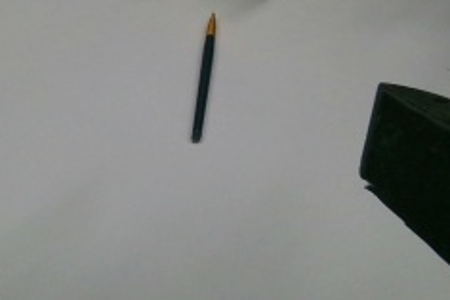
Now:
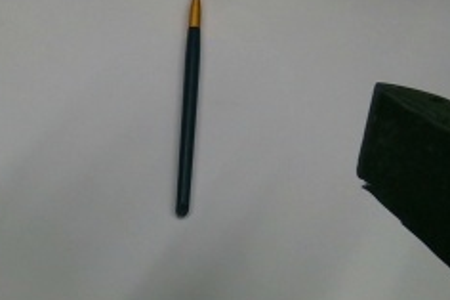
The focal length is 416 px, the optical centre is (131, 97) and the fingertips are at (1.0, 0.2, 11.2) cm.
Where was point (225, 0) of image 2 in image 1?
[237, 28]
